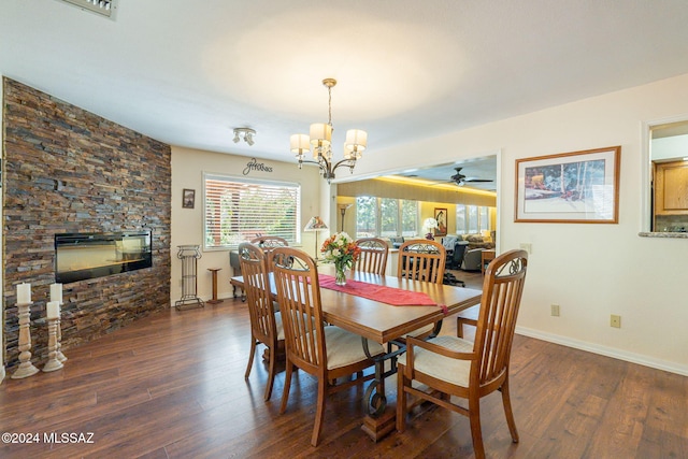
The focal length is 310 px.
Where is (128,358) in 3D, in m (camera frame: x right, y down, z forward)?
(-2.02, 1.21, 2.87)

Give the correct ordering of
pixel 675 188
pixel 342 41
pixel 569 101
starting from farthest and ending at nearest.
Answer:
1. pixel 675 188
2. pixel 569 101
3. pixel 342 41

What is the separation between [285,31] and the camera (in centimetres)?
191

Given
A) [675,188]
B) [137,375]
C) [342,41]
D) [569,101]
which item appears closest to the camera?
[342,41]

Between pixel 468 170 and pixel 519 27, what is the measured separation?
5.35 m

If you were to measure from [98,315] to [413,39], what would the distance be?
412 centimetres

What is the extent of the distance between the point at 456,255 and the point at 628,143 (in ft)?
17.8

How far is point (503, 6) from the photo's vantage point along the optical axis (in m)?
1.69

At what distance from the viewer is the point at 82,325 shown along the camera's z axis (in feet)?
10.6

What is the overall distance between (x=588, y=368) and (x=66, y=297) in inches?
193

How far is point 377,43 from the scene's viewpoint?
2033mm

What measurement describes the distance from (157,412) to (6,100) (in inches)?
109

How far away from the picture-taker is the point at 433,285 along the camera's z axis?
2.43m

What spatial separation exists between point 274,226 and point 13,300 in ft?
11.8

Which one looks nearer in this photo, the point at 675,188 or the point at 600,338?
the point at 600,338

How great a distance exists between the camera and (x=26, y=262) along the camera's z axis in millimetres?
2672

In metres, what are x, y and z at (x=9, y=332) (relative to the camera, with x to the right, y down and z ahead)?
(-2.76, 0.85, 2.53)

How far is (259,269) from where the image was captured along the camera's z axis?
6.95 ft

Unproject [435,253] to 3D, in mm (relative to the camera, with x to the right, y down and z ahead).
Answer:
(846, 218, 2820)

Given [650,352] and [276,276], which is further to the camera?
[650,352]

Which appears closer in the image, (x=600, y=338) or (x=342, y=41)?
(x=342, y=41)

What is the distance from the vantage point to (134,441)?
1773 millimetres

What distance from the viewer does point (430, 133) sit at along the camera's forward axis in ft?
13.4
